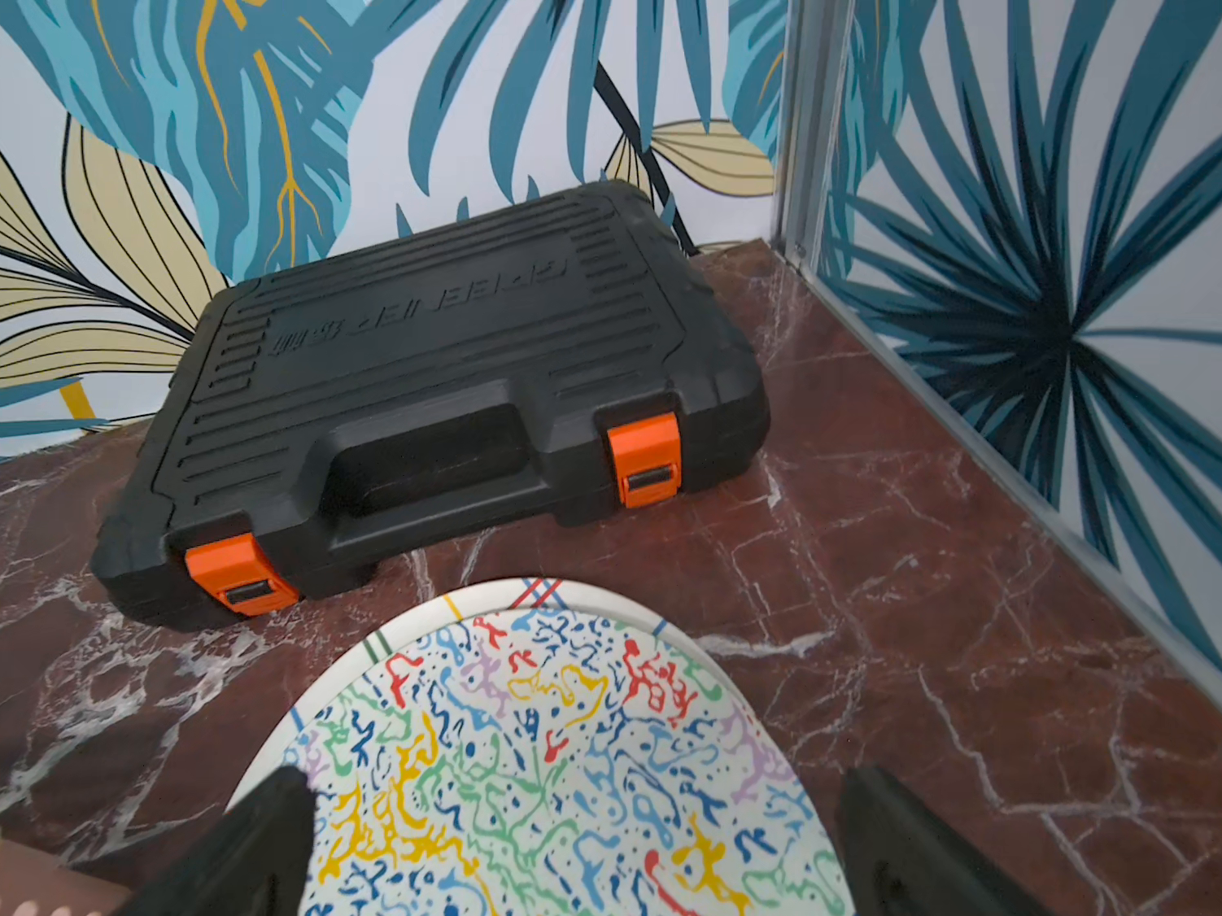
Could a parallel gripper set to 20 mm close around the orange latch near [231, 567]? True or false? False
checking depth order, the speckled plate near [567, 815] or the orange latch near [231, 567] nearer the camera? speckled plate
